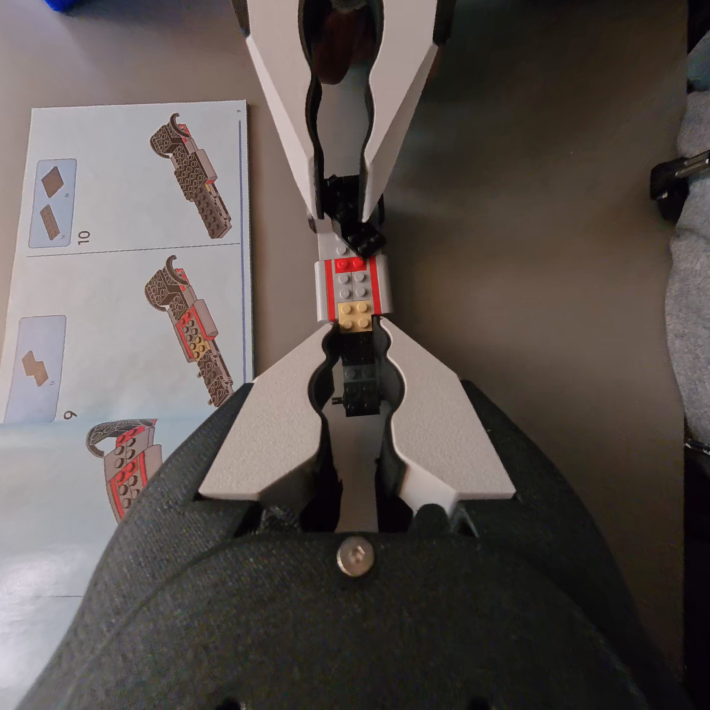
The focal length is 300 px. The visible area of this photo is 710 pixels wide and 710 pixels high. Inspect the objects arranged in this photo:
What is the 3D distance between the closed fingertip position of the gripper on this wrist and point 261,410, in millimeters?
80

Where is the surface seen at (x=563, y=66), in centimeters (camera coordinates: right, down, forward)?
(13.8, -19.1, 19.7)

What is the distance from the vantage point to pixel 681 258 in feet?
0.543

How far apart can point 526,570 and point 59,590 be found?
0.170 metres

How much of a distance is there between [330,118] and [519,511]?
0.224 metres

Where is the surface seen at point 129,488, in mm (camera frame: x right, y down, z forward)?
(-84, 50, 111)

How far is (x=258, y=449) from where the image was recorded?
73 mm

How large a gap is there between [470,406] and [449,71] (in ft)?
0.750

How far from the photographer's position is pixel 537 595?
4.6 cm

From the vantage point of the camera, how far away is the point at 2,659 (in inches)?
4.96

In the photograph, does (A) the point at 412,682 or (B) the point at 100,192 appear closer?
(A) the point at 412,682

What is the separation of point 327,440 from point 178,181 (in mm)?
184

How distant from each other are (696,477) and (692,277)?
4.17 inches

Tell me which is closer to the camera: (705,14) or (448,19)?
(448,19)

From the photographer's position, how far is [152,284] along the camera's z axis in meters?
0.162

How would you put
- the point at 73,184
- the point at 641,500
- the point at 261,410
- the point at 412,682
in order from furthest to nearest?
the point at 73,184 → the point at 641,500 → the point at 261,410 → the point at 412,682

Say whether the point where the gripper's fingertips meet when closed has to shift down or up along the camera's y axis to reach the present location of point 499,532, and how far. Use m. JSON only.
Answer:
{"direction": "down", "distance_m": 0.050}

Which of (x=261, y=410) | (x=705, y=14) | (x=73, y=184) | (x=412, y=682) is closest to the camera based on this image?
(x=412, y=682)

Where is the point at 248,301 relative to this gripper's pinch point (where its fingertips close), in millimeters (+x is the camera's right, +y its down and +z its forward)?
(-58, -13, 10)

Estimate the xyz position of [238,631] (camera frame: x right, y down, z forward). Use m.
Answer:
(-0.017, 0.039, 0.043)

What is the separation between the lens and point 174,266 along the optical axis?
0.164m

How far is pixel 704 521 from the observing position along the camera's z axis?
0.148 meters

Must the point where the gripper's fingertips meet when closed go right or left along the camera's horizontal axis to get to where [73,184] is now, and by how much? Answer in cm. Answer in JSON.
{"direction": "left", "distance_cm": 16.2}

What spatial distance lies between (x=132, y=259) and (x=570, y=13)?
1.080 feet

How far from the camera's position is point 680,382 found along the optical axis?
161 mm

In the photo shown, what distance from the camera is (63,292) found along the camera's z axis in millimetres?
160

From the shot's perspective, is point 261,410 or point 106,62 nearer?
point 261,410
